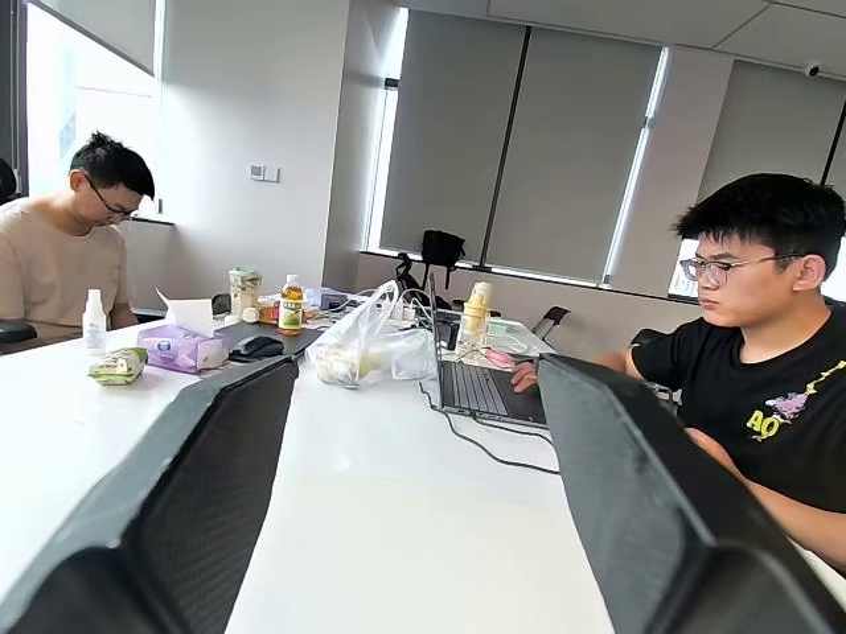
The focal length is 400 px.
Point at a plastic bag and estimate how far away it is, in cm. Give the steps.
Location: (362, 350)
Edges: (331, 383), (407, 330)
Size in pixels = sqrt((407 - 331)^2 + (383 - 330)^2) = 93 px
Physical size ≈ 18.5 cm
Depth = focal length * physical size / size in pixels = 400 * 18.5 / 93 = 79.6 cm
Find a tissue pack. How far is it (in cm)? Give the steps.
Location: (177, 349)
Edges: (178, 370), (186, 328)
Size in pixels = sqrt((186 - 178)^2 + (370 - 328)^2) = 43 px
Physical size ≈ 8.0 cm
Depth = focal length * physical size / size in pixels = 400 * 8.0 / 43 = 74.4 cm
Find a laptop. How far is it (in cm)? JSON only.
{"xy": [473, 390], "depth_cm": 85.9}
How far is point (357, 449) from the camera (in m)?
0.552
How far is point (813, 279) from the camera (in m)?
0.611
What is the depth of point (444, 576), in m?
0.364
